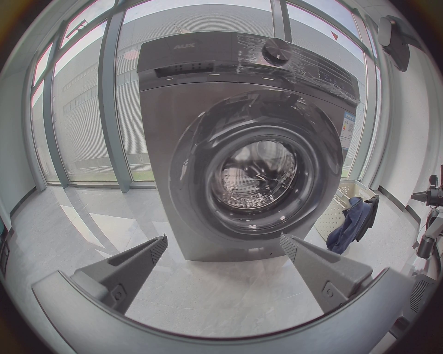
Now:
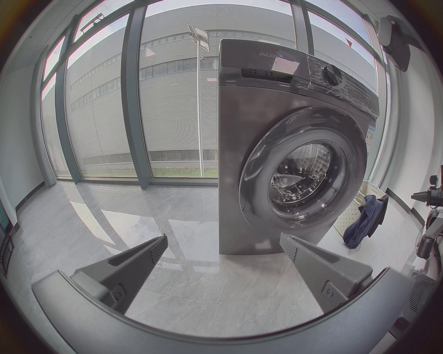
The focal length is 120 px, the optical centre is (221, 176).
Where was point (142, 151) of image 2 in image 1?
[121, 154]
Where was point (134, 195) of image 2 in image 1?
[115, 199]
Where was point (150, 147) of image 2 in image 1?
[129, 150]
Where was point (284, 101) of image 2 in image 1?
[211, 93]
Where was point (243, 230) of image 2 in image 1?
[199, 236]
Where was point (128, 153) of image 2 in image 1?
[108, 157]
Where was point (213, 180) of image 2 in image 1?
hidden
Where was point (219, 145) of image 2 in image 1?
[150, 149]
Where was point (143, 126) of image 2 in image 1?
[121, 129]
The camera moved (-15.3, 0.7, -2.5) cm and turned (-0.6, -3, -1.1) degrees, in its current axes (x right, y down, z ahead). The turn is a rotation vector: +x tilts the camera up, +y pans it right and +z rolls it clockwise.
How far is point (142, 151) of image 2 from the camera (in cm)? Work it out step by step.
Match in image 1: (121, 154)
Lens distortion: too large to triangulate
Depth ≈ 103.0 cm
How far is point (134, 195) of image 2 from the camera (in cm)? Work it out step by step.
Match in image 1: (115, 199)
Lens distortion: too large to triangulate
Depth ≈ 100.4 cm
